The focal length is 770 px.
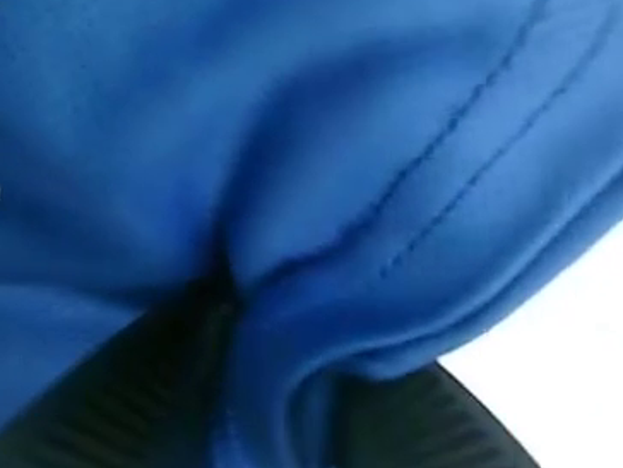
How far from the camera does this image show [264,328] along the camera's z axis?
0.103m

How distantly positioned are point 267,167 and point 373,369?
0.032m

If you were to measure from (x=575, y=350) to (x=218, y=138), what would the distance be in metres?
0.061

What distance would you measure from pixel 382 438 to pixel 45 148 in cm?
5.4

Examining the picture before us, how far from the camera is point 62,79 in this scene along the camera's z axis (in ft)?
0.279

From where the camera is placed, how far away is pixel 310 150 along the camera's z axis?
88 mm

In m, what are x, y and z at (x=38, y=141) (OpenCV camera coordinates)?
(-0.032, -0.011, 0.090)

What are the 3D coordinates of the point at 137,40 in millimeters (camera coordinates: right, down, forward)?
(-19, -21, 82)

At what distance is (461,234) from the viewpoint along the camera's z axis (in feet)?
0.296

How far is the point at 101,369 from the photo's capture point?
0.335 ft

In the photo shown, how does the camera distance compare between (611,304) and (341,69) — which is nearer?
(341,69)

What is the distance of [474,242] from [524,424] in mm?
47

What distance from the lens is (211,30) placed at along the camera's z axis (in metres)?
0.081

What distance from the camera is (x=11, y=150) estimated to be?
0.300 feet

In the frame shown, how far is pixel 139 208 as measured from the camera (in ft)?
0.316

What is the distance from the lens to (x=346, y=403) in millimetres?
103

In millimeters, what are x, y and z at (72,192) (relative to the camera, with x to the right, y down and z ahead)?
(-29, -5, 95)

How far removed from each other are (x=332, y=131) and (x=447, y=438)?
0.131 feet

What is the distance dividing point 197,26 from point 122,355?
0.047 m
